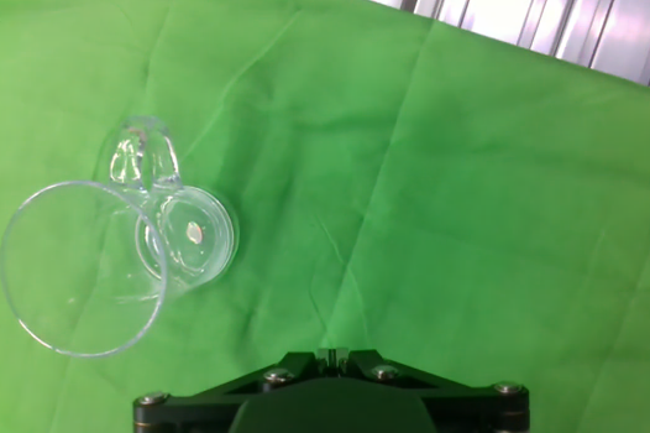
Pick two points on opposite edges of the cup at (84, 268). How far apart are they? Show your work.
Real size ≈ 12.8 cm
Opposite edges: (19, 320), (186, 187)
Size in pixels = √((186 − 19)² + (320 − 187)²) = 213 px
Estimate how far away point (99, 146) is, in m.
0.414
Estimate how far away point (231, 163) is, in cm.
40.1
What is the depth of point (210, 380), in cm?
41.8
